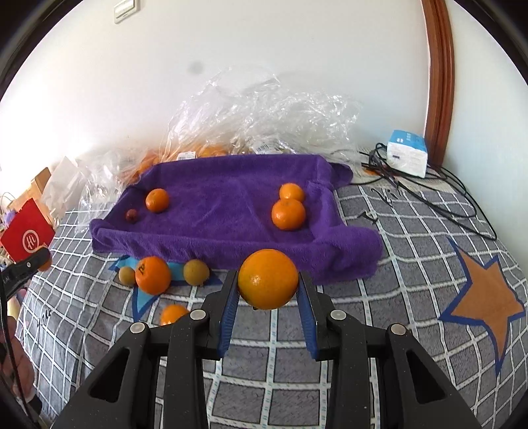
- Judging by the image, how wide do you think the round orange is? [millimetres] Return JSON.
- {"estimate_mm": 32}
